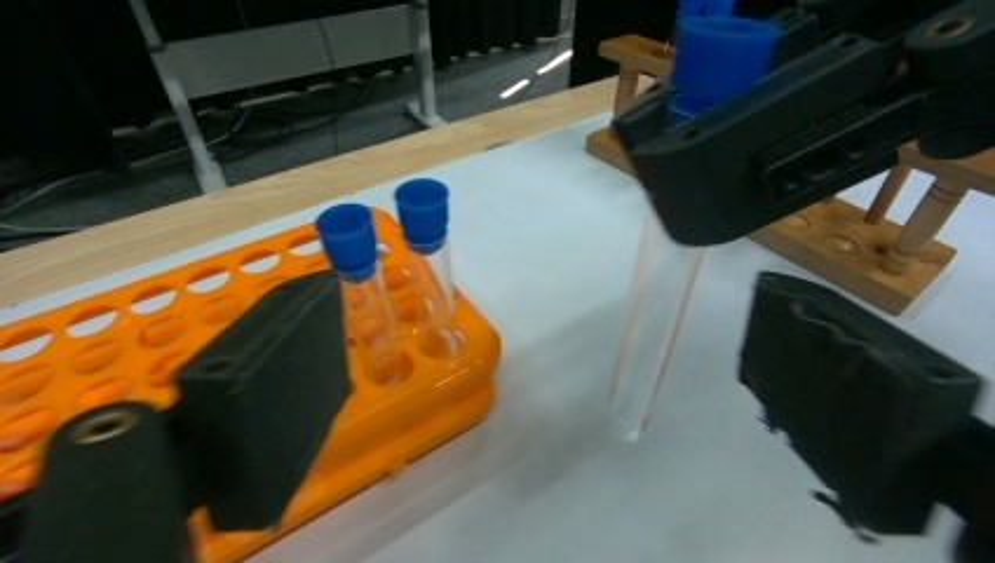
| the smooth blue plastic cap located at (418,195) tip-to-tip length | 2 centimeters |
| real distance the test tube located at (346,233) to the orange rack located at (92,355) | 13 centimeters |
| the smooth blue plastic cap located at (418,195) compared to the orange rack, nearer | The smooth blue plastic cap |
